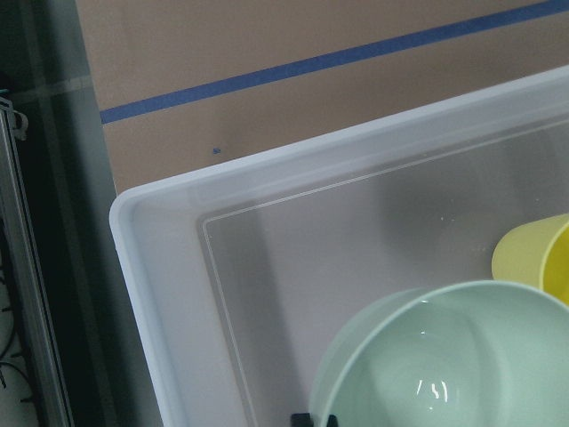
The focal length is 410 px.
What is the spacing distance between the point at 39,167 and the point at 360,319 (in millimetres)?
1182

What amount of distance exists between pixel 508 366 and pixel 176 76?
27.6 cm

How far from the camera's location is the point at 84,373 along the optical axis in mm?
1100

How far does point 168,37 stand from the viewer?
302mm

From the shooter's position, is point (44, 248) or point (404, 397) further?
point (44, 248)

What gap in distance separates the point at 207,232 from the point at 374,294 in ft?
0.411

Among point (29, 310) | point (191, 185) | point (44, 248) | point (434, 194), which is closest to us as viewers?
point (191, 185)

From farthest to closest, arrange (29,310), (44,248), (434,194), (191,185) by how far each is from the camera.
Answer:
(44,248) → (29,310) → (434,194) → (191,185)

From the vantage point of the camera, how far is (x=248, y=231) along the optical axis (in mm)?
294

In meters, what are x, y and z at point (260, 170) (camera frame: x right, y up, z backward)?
(-0.012, 0.022, -0.202)

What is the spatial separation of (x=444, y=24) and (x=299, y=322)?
23.2 centimetres

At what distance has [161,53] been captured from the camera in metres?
0.302

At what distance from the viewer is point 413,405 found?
21.5 centimetres

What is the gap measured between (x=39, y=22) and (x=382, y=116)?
123.0 centimetres

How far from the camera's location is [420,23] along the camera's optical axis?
0.290 meters

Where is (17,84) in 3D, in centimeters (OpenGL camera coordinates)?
(-74.5, 36.7, -114.5)

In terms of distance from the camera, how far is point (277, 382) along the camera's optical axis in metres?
0.291

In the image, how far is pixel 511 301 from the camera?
189 mm

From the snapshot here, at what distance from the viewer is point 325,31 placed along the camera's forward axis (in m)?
0.294

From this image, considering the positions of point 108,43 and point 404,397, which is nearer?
point 404,397

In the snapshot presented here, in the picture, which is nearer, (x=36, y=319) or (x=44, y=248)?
(x=36, y=319)

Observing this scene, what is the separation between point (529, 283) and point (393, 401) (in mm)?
95

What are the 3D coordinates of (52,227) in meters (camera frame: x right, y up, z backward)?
(-0.629, -0.031, -1.120)
